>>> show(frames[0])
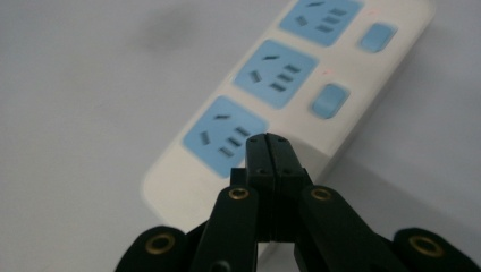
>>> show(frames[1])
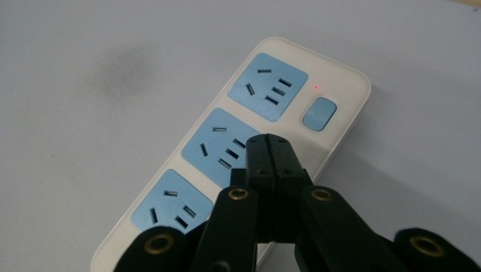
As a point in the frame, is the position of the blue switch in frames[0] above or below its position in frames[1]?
above
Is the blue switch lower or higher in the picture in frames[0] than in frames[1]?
higher
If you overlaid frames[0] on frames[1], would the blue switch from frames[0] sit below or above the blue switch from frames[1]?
above
